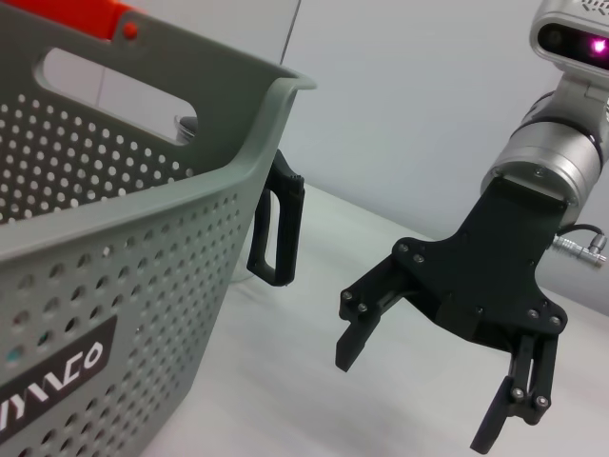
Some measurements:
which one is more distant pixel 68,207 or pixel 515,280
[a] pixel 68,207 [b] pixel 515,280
a
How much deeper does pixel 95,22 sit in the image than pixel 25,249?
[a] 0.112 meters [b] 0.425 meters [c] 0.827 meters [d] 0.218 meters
d
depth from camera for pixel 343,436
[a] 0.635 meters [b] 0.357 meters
b
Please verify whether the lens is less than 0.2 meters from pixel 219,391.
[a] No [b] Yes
a
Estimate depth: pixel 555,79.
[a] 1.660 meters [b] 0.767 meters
b
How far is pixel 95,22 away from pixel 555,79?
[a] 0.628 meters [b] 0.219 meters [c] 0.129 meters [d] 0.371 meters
a
